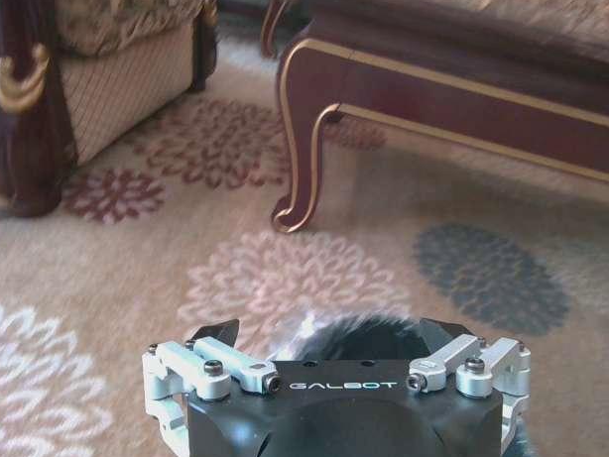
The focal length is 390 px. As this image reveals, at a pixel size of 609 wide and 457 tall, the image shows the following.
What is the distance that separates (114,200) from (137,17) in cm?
39.1

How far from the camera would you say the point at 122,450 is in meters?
0.49

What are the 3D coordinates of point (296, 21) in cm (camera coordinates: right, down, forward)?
(-4.1, -104.0, 198.0)

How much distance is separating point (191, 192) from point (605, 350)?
971 millimetres

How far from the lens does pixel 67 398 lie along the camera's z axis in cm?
52.9

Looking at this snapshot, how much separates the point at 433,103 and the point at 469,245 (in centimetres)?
46.4

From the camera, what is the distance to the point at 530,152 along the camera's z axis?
0.69 meters

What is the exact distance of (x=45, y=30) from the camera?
66.4 cm

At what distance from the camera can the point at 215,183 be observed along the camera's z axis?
3.291 feet

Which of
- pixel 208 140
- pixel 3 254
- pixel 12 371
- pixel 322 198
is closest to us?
pixel 12 371

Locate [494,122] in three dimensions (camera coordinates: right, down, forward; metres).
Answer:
(0.329, -0.183, 0.672)

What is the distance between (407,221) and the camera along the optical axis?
40.51 inches

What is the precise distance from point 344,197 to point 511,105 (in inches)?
19.43

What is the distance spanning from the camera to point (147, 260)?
2.481ft

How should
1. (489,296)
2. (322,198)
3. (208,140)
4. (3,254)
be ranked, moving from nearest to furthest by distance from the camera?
(3,254), (489,296), (322,198), (208,140)

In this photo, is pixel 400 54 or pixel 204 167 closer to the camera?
pixel 400 54

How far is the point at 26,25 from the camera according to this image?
0.62 m

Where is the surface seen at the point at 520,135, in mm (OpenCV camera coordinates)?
(377, -163, 677)

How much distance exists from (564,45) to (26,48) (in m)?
0.82

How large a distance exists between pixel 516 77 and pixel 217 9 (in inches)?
93.56

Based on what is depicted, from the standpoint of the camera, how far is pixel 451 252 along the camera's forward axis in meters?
0.96

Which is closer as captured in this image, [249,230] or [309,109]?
[309,109]

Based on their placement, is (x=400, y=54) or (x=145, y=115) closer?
(x=400, y=54)
